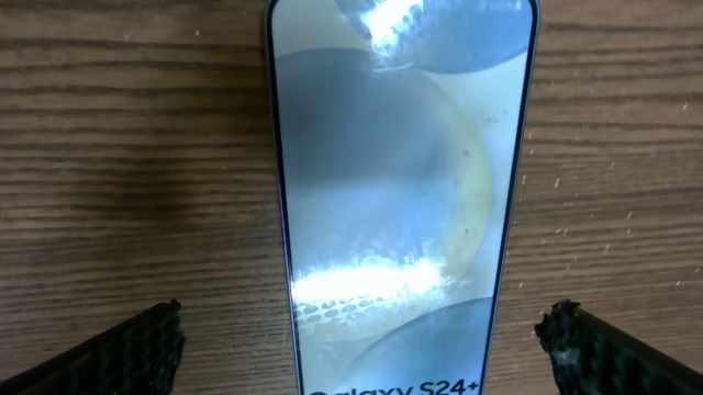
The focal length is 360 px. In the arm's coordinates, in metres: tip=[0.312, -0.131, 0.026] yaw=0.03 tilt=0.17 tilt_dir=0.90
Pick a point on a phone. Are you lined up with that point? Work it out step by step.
Phone: pixel (399, 72)
Where the gripper would land: (339, 262)
Offset right in the picture ~ 0.018 m
Offset up in the picture ~ 0.063 m
Picture right, in the arm's axes = (cos(yaw), sin(yaw)) = (cos(0.03), sin(0.03)) = (1.000, 0.030)
Picture up, in the arm's axes = (-sin(yaw), cos(yaw)) = (-0.030, 1.000)
Move = offset right * picture right + offset up * picture up = 0.018 * (1.000, 0.030) + 0.063 * (-0.030, 1.000) = (0.016, 0.064) m
Target = tip + move = (0.312, -0.131) + (0.016, 0.064) = (0.328, -0.067) m
Distance to move = sqrt(0.016**2 + 0.064**2) = 0.066 m
Lined up (within 0.02 m)? 0.066 >= 0.02, so no
